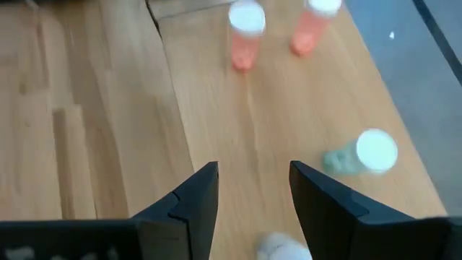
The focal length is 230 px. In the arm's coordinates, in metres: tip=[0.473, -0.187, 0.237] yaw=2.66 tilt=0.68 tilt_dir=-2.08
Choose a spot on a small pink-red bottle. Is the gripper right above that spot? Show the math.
Small pink-red bottle: pixel (320, 11)
Spot straight below the gripper: (245, 186)
Gap right in the picture ~ 0.052 m
Gap up in the picture ~ 0.121 m
Picture right, in the arm's axes = (cos(yaw), sin(yaw)) = (cos(2.66), sin(2.66)) = (-0.886, 0.463)
Picture up, in the arm's axes = (-sin(yaw), cos(yaw)) = (-0.463, -0.886)
Move = gap right * picture right + gap up * picture up = 0.052 * (-0.886, 0.463) + 0.121 * (-0.463, -0.886) = (-0.102, -0.083) m
New position = tip + move = (0.473, -0.187) + (-0.102, -0.083) = (0.371, -0.270) m
Length of the move = sqrt((-0.102)**2 + (-0.083)**2) = 0.132 m
Lined up (within 0.02 m)? 0.132 >= 0.02, so no
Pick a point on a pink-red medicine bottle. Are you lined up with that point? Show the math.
Pink-red medicine bottle: pixel (246, 14)
Spot straight below the gripper: (245, 186)
Gap right in the picture ~ -0.002 m
Gap up in the picture ~ 0.116 m
Picture right, in the arm's axes = (cos(yaw), sin(yaw)) = (cos(2.66), sin(2.66)) = (-0.886, 0.463)
Picture up, in the arm's axes = (-sin(yaw), cos(yaw)) = (-0.463, -0.886)
Move = gap right * picture right + gap up * picture up = -0.002 * (-0.886, 0.463) + 0.116 * (-0.463, -0.886) = (-0.052, -0.104) m
New position = tip + move = (0.473, -0.187) + (-0.052, -0.104) = (0.421, -0.291) m
Length of the move = sqrt((-0.052)**2 + (-0.104)**2) = 0.116 m
Lined up (within 0.02 m)? 0.116 >= 0.02, so no
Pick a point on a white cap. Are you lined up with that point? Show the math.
White cap: pixel (376, 144)
Spot straight below the gripper: (245, 186)
Gap right in the picture ~ 0.077 m
Gap up in the picture ~ 0.020 m
Picture right, in the arm's axes = (cos(yaw), sin(yaw)) = (cos(2.66), sin(2.66)) = (-0.886, 0.463)
Picture up, in the arm's axes = (-sin(yaw), cos(yaw)) = (-0.463, -0.886)
Move = gap right * picture right + gap up * picture up = 0.077 * (-0.886, 0.463) + 0.020 * (-0.463, -0.886) = (-0.077, 0.018) m
New position = tip + move = (0.473, -0.187) + (-0.077, 0.018) = (0.396, -0.169) m
Length of the move = sqrt((-0.077)**2 + 0.018**2) = 0.079 m
Lined up (within 0.02 m)? 0.079 >= 0.02, so no
